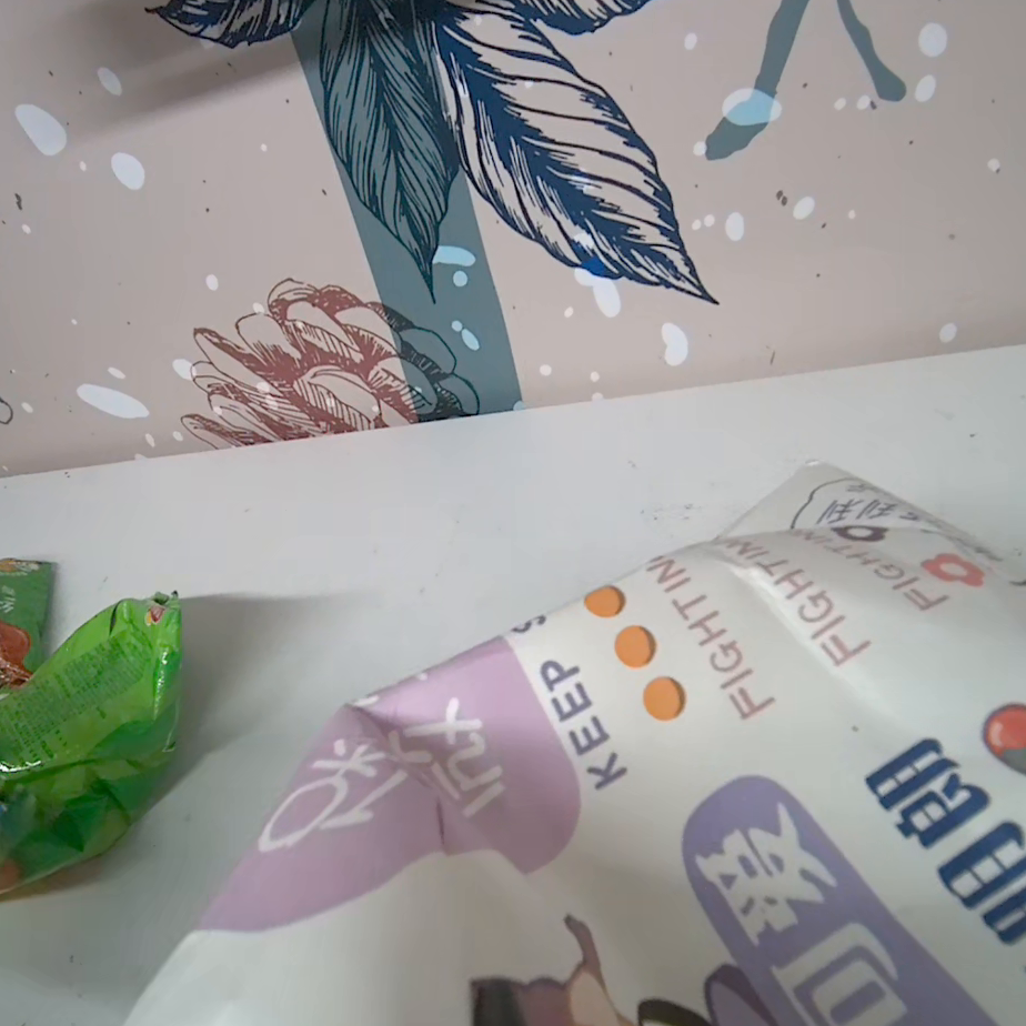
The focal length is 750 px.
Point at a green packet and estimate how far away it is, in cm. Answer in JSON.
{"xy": [71, 746], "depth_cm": 35.2}
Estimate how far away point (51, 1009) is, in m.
0.333
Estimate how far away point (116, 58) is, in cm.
47.2
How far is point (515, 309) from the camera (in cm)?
52.2
